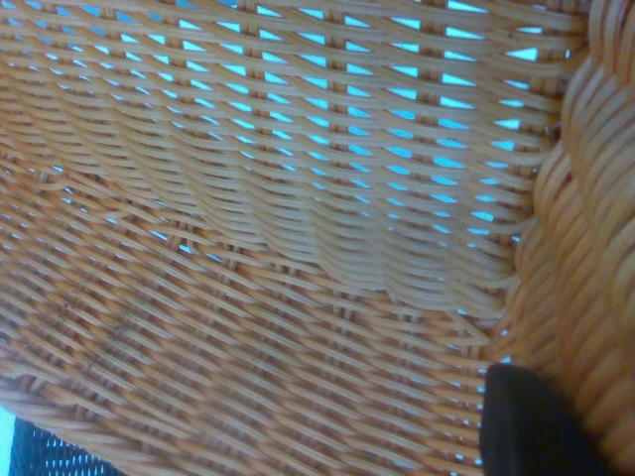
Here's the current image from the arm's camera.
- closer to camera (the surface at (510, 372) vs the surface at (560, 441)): the surface at (560, 441)
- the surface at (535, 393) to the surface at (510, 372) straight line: 0.008m
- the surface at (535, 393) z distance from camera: 0.107m
